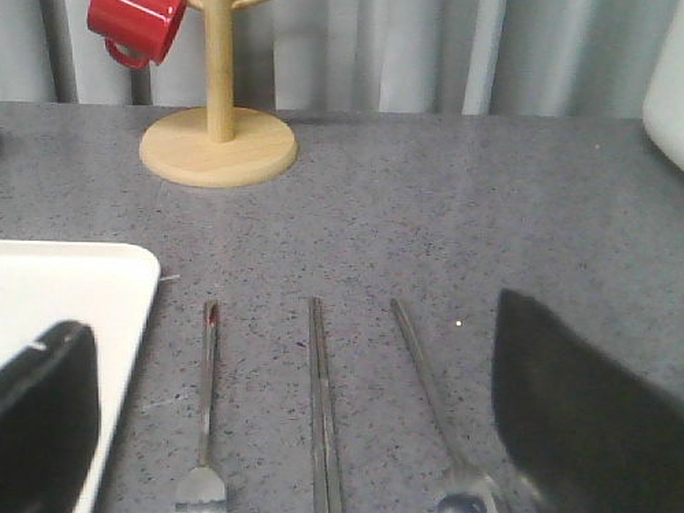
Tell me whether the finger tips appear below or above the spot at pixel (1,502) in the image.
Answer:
In the image, the finger tips are above the spot at pixel (1,502).
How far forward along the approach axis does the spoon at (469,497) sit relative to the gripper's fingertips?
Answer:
Approximately 161 mm.
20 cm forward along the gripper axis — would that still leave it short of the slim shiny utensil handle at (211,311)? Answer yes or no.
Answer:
yes
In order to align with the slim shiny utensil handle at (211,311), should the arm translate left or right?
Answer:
Going by the photo, left.
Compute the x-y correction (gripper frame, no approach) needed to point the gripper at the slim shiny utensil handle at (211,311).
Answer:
Go 55 mm to the left and 166 mm down.
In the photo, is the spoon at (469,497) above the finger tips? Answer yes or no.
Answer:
No.
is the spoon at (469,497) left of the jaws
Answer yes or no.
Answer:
no
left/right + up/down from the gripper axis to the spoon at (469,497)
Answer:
To line the gripper up with the spoon at (469,497) in its own frame, it should move 86 mm to the right and 193 mm down.
